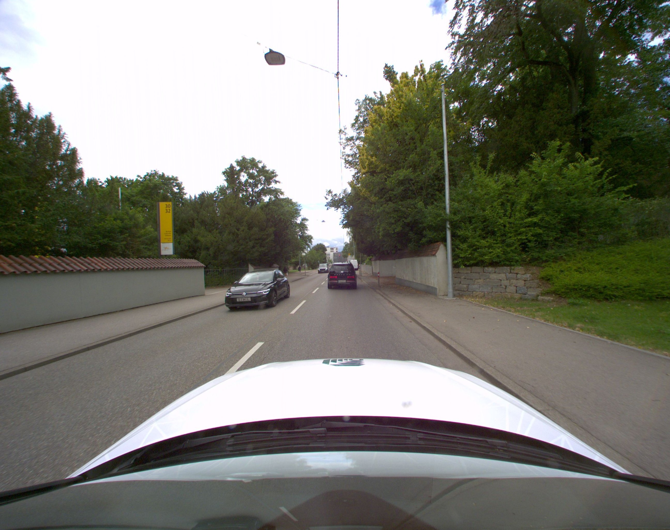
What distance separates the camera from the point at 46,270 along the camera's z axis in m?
7.11

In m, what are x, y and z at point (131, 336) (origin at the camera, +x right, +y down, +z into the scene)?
(-5.11, 1.77, 6.16)

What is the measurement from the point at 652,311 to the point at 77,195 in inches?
668

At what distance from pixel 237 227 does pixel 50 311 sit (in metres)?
16.2

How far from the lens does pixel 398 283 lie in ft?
56.9

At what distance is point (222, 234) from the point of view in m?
23.2

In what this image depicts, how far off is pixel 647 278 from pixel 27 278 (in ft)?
55.5

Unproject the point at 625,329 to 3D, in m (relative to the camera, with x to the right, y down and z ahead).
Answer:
(5.34, 1.20, 4.67)

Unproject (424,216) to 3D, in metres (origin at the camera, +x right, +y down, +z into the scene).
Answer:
(3.68, -2.00, 10.91)

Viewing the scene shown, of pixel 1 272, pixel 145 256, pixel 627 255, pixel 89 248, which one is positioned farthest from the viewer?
pixel 145 256

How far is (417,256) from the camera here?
12618 mm

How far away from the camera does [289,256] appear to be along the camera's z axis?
1910 inches

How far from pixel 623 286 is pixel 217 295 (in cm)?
1752

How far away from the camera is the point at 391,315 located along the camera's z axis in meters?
7.47

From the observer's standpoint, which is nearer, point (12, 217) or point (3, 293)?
point (3, 293)

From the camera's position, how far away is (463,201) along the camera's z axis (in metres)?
9.40

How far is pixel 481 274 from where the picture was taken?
9.38 m

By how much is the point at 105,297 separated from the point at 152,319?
274cm

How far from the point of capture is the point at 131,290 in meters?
9.95

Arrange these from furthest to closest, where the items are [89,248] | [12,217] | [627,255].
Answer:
1. [89,248]
2. [627,255]
3. [12,217]

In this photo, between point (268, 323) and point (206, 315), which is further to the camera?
point (206, 315)

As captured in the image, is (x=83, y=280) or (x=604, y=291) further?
(x=83, y=280)

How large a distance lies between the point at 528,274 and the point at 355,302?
6.08 metres
